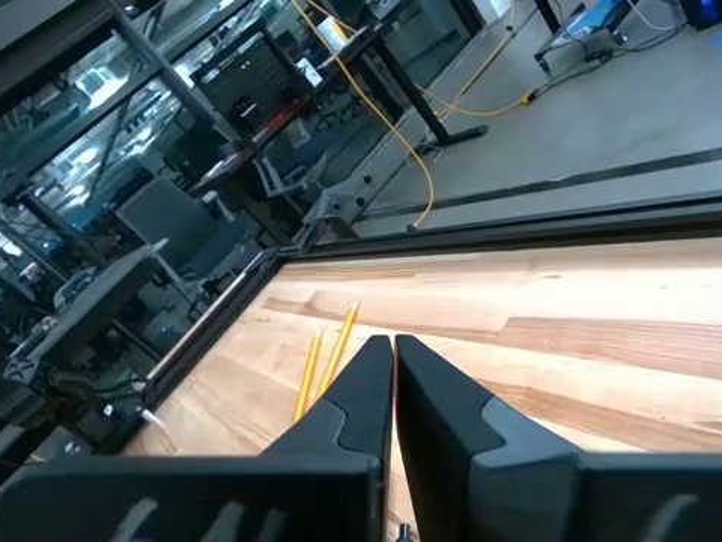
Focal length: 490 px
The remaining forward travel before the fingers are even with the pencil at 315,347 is 0.358 metres.
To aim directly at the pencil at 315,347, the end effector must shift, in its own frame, down.
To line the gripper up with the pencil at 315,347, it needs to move 0.045 metres to the left.
